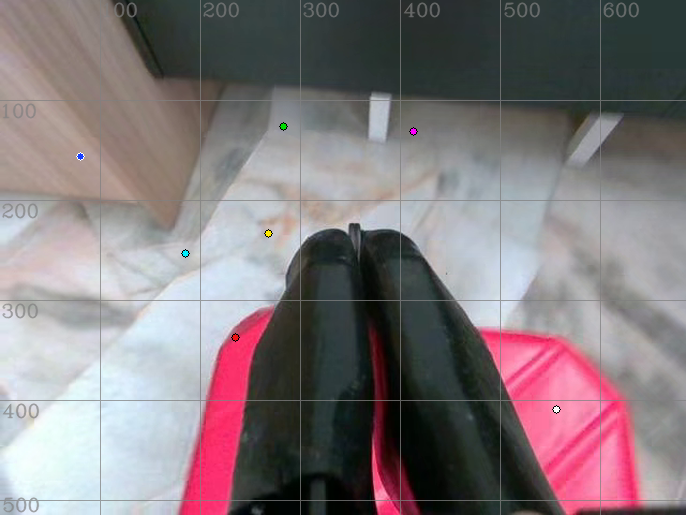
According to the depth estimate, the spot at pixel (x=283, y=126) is ninety-two centimetres from the camera.
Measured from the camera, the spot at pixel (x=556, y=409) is twenty-five centimetres away.
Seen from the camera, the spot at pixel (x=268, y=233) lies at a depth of eighty-one centimetres.
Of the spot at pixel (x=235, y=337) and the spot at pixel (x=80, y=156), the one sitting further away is the spot at pixel (x=80, y=156).
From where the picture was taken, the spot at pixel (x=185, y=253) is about eighty centimetres away.
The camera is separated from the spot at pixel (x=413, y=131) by ninety centimetres.
